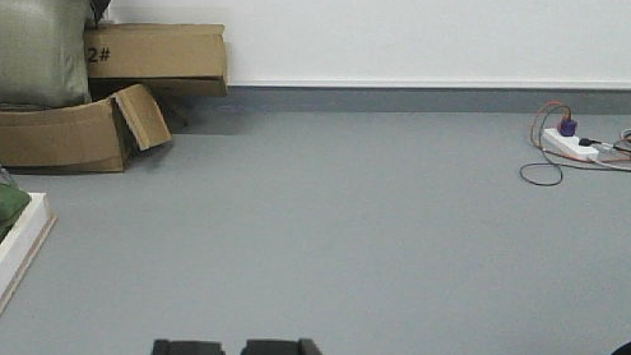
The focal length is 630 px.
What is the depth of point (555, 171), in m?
2.09
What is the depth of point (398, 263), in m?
1.67
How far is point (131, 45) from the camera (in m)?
2.21
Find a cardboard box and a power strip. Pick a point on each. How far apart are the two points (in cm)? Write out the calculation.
Cardboard box: at (177, 59), depth ~ 219.0 cm
Power strip: at (560, 143), depth ~ 221.7 cm
Gap across the image ~ 135.8 cm
Depth gap = 221.7 - 219.0 = 2.7 cm
Total distance = sqrt(gap across the image**2 + depth gap**2) = sqrt(135.8**2 + 2.7**2) = 135.8 cm
